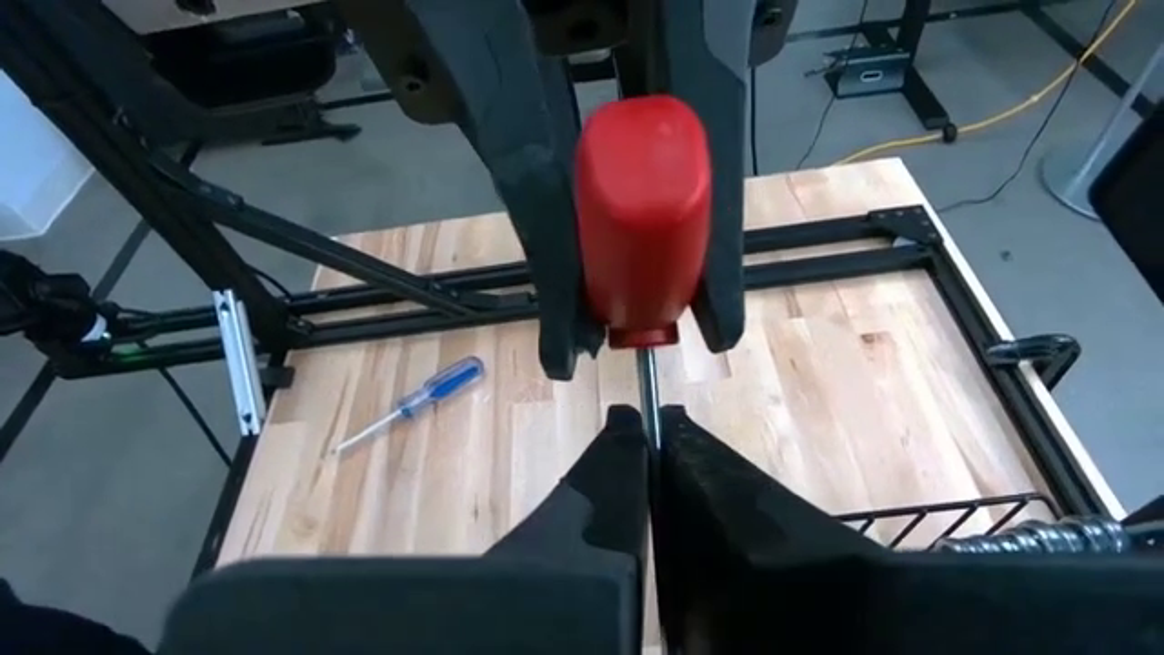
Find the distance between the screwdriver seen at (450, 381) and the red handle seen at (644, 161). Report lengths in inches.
22.6 inches
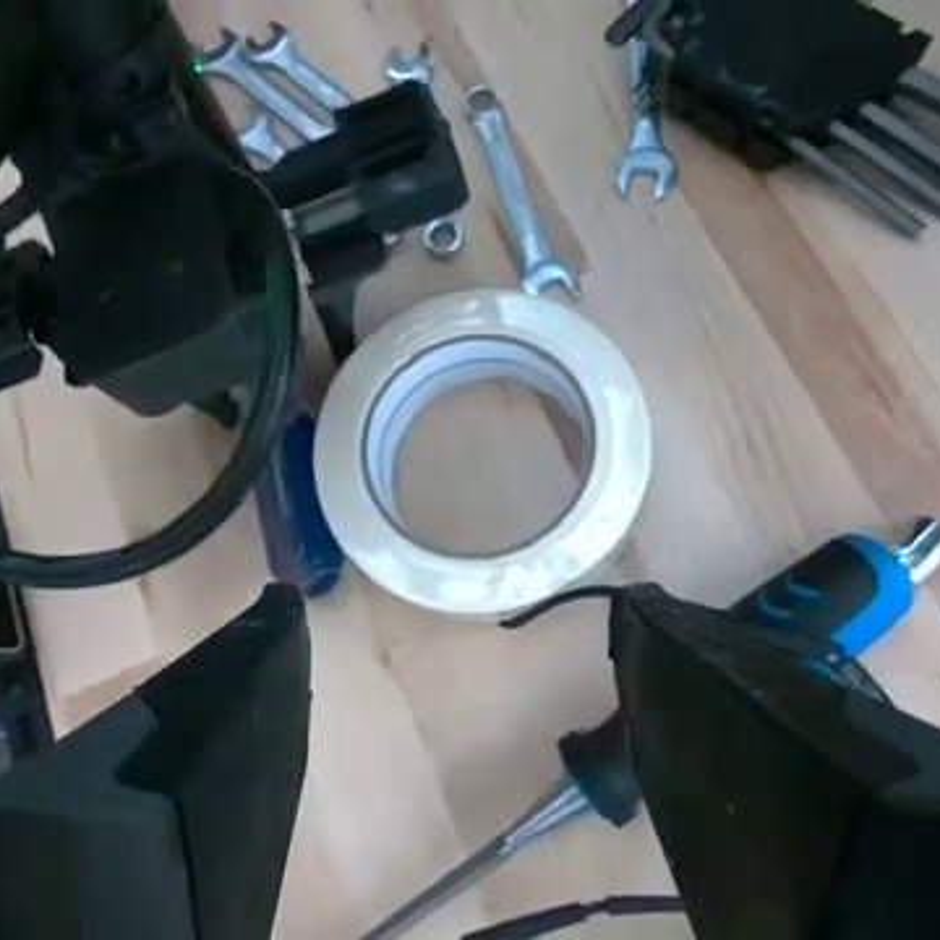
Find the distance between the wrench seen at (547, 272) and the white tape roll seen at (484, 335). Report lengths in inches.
2.2 inches
